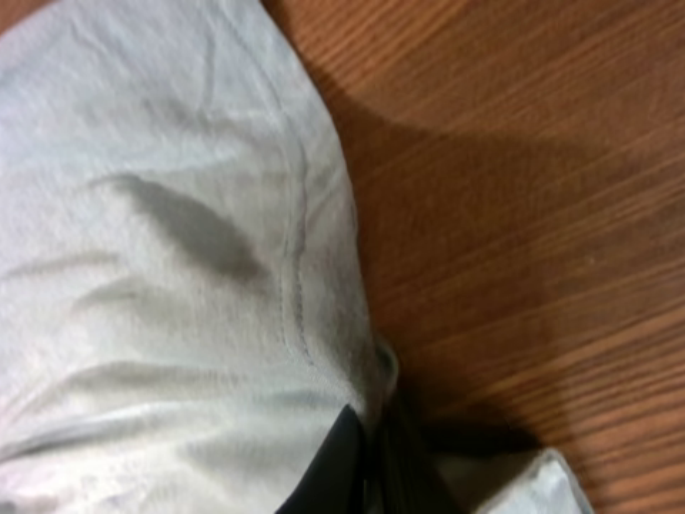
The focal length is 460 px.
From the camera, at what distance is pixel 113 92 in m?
0.20

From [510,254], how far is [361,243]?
56mm

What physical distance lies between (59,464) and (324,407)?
16.9 cm

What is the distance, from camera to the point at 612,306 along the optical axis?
15.0 cm

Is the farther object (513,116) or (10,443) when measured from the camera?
(10,443)

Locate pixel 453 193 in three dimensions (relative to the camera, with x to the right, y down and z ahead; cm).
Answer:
(4.0, -2.3, 16.3)

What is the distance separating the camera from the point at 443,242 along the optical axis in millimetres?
168

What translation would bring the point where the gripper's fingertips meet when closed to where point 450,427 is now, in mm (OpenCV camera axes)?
(38, 34, 88)

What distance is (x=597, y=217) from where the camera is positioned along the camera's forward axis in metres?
0.15

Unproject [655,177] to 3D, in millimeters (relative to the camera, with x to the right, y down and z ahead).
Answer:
(98, -25, 138)

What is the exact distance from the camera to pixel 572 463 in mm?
167

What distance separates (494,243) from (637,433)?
3.29 inches

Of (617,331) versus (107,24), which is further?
(107,24)

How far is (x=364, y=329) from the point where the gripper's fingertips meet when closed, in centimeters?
9.1

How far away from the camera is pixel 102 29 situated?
0.653ft

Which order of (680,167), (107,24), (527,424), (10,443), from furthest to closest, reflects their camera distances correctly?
1. (10,443)
2. (107,24)
3. (527,424)
4. (680,167)

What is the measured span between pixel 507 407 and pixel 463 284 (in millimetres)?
50

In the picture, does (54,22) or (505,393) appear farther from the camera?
(54,22)

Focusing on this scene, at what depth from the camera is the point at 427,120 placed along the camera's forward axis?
0.530ft

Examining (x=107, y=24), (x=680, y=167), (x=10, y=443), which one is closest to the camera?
(x=680, y=167)

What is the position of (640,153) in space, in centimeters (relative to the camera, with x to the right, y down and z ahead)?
(9.3, -3.3, 13.8)

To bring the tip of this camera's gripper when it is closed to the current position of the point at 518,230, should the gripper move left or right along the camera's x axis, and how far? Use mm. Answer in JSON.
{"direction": "right", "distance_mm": 56}

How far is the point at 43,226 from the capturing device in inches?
9.14

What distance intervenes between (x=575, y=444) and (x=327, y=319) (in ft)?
0.34

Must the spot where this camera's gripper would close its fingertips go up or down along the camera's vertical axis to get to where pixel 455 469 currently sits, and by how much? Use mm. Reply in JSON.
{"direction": "down", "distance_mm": 50}

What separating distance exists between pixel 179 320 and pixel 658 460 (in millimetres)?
196

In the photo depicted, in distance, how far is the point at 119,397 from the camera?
9.10 inches
